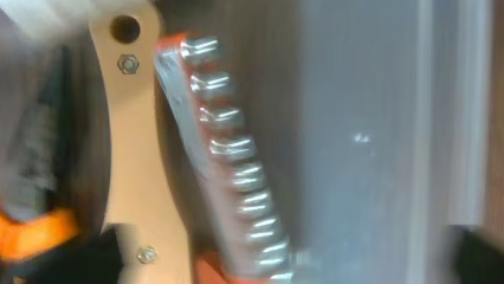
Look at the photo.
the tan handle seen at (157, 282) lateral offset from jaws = Left 5.0 cm.
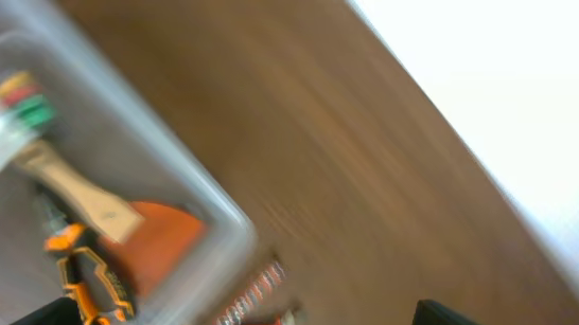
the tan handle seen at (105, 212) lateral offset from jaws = Left 13.7 cm.
